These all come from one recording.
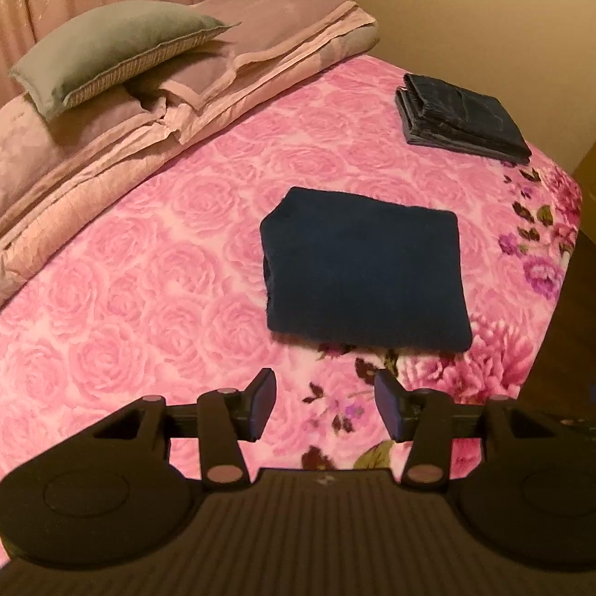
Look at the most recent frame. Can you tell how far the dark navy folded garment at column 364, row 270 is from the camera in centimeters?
47.5cm
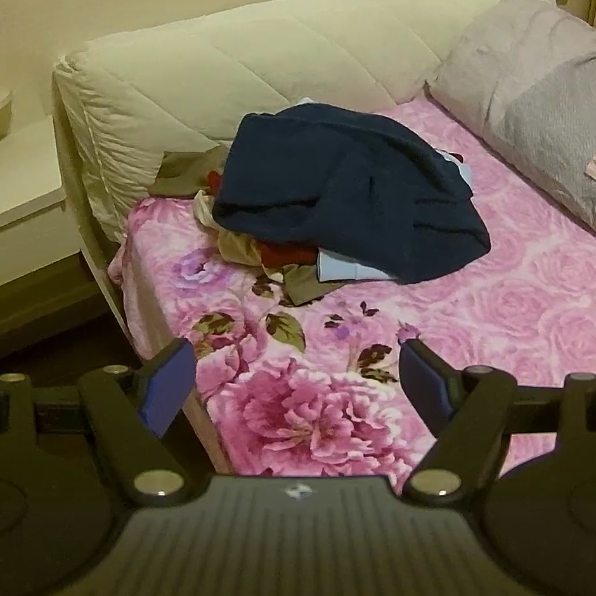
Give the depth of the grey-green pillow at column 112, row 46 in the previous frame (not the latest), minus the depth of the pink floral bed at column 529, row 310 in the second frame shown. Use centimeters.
-27.2cm
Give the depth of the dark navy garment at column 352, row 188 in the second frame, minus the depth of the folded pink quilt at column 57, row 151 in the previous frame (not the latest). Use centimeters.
30.8cm
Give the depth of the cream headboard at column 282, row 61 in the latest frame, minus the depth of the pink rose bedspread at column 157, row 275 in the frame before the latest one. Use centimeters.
47.3cm
